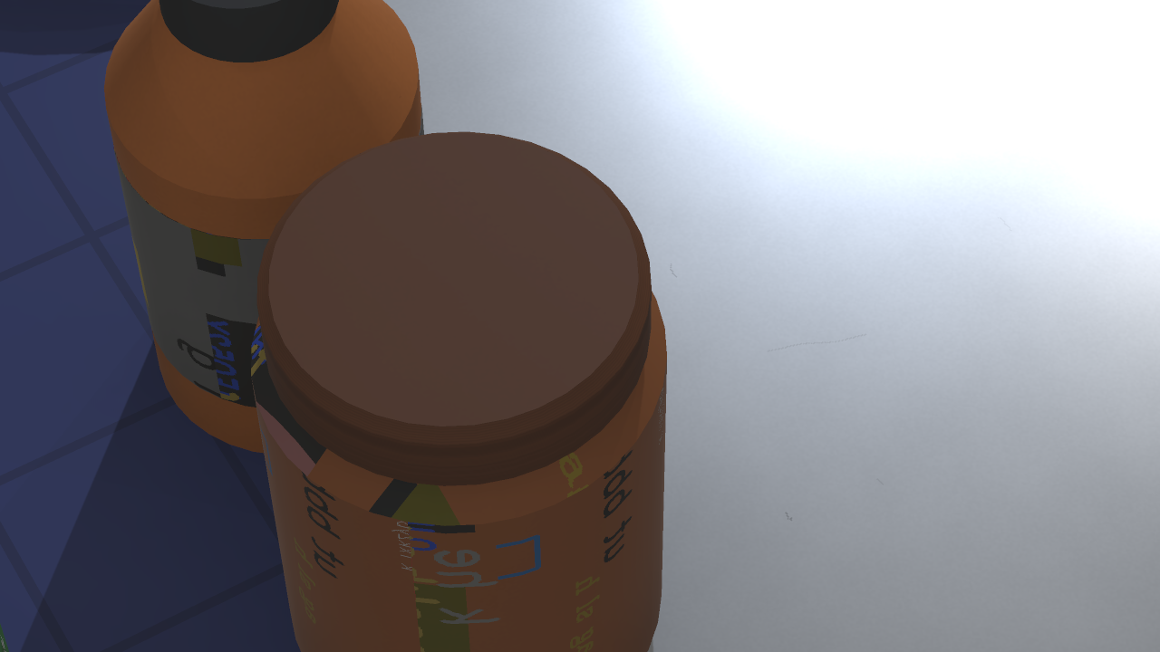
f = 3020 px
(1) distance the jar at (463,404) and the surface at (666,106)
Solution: approximately 178 mm
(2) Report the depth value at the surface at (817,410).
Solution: approximately 572 mm
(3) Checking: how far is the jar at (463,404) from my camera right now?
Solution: approximately 452 mm
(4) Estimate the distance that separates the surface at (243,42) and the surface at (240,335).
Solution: approximately 66 mm
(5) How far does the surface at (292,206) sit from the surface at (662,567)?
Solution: approximately 102 mm
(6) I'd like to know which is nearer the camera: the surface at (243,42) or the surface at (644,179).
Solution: the surface at (243,42)
